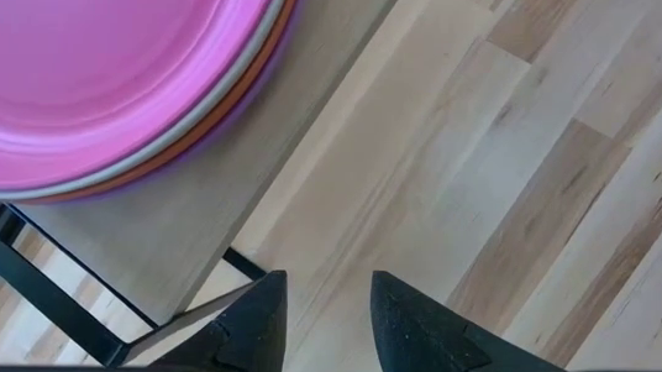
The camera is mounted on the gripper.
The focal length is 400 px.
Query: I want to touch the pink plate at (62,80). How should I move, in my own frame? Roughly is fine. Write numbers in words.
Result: Left by ten centimetres; up by five centimetres; forward by six centimetres
